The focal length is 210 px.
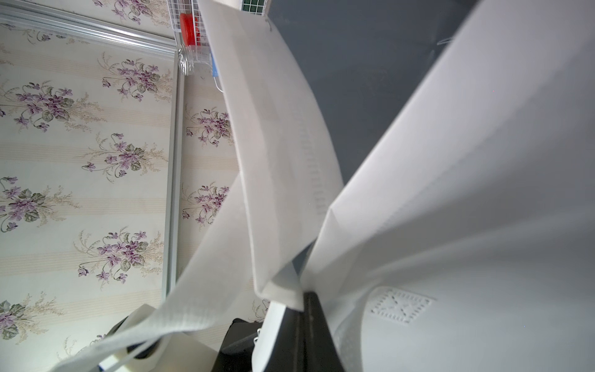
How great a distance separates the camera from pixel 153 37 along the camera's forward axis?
600mm

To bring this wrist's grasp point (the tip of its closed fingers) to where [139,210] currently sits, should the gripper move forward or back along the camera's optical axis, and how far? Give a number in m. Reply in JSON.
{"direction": "forward", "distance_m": 0.442}

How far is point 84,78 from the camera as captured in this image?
549 millimetres

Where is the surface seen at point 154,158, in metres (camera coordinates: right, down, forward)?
(-0.400, -0.066, 0.573)

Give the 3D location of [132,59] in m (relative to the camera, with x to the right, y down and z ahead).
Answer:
(-0.485, -0.339, 0.601)

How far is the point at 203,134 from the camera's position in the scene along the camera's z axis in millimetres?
637

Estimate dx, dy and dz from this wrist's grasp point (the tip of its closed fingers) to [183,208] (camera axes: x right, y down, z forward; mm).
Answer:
(-322, 10, 481)

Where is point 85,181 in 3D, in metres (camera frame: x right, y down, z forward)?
(-0.524, -0.007, 0.507)

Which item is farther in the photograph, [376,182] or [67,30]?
[67,30]

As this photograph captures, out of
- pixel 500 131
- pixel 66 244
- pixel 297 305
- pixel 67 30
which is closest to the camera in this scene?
pixel 500 131

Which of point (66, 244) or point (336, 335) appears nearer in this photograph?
point (336, 335)

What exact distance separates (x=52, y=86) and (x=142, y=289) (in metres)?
0.525

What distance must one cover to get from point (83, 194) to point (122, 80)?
30.8cm

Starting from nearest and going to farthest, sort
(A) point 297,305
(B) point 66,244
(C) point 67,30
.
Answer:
1. (A) point 297,305
2. (B) point 66,244
3. (C) point 67,30

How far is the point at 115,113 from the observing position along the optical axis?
1.837 ft

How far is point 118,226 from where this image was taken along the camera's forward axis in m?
0.514

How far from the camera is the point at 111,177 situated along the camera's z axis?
0.529m

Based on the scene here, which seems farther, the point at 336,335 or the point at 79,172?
the point at 79,172

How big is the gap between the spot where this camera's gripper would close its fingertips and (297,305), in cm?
2.2

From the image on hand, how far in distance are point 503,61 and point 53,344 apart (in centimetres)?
75.6

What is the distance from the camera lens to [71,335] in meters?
0.446

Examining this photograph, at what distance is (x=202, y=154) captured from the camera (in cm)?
62.5

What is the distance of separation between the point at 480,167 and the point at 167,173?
0.670 meters

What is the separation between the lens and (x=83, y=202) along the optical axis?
498 millimetres

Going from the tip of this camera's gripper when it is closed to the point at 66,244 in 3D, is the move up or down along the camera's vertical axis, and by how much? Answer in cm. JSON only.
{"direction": "down", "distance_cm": 7.6}

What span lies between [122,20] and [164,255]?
59.7 centimetres

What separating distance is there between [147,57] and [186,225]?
1.580ft
